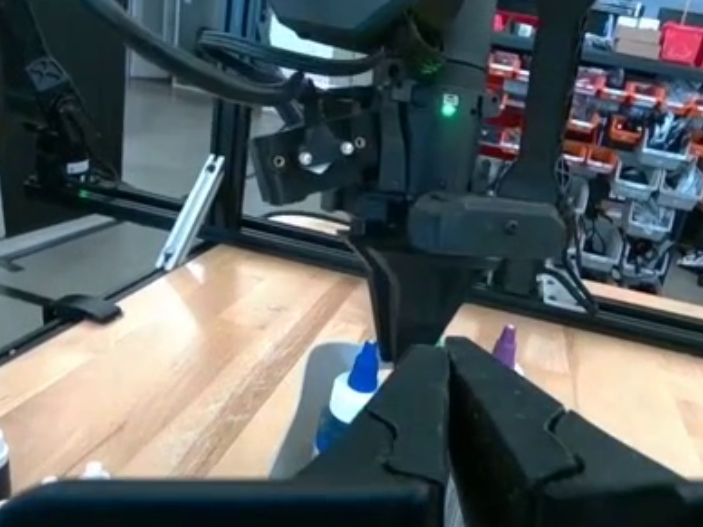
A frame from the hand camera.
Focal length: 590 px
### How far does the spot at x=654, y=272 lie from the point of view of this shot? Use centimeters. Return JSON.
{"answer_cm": 210.0}

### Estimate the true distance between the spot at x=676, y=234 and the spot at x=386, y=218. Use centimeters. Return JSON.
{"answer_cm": 214.7}

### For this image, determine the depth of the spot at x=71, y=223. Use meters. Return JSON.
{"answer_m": 3.062}

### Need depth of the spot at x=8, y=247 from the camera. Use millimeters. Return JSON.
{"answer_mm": 2689}

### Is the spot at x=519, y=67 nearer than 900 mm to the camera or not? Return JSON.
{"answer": false}

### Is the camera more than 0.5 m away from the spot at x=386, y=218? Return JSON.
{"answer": false}

